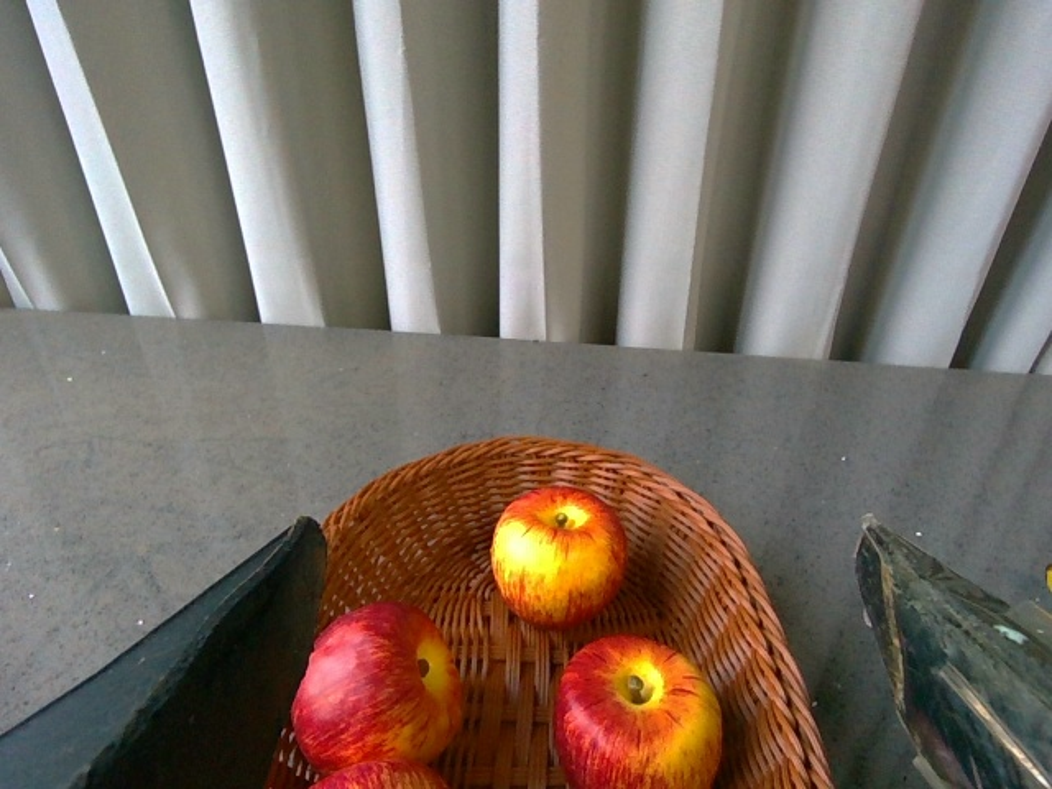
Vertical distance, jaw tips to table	24.3 centimetres
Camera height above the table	31.4 centimetres
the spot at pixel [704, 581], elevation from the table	5.3 centimetres
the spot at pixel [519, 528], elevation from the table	7.8 centimetres
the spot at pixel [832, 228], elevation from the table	13.5 centimetres
